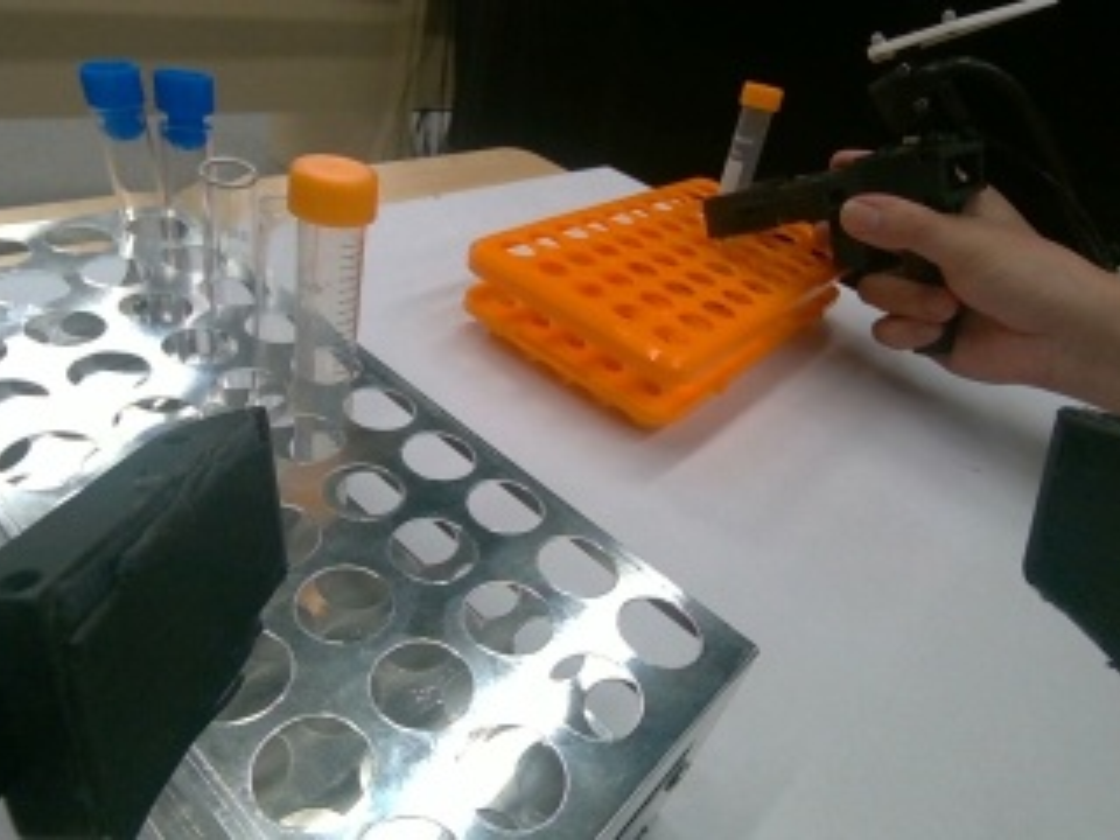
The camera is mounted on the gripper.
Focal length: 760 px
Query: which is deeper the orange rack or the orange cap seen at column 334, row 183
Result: the orange rack
